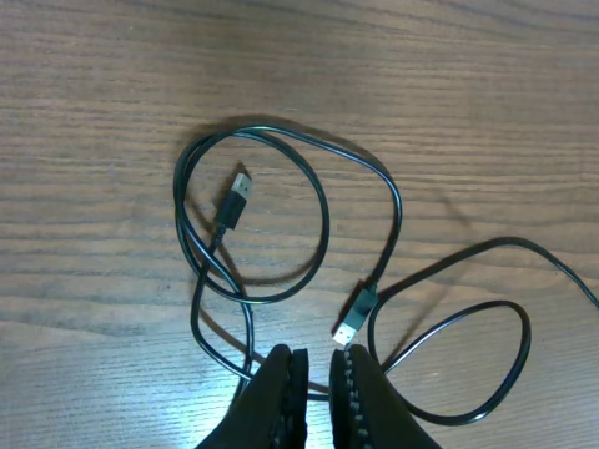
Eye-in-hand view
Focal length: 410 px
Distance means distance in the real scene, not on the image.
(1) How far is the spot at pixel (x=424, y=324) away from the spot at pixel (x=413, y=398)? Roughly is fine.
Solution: about 2 inches
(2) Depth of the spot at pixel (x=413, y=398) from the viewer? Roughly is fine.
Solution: about 11 inches
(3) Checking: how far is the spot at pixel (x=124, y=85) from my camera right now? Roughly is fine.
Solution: about 10 inches
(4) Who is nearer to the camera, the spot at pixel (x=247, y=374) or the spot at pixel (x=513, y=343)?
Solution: the spot at pixel (x=247, y=374)
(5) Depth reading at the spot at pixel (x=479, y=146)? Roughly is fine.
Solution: about 11 inches
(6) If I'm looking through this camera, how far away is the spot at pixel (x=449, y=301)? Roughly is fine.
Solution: about 11 inches
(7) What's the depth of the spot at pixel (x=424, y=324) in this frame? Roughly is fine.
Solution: about 11 inches
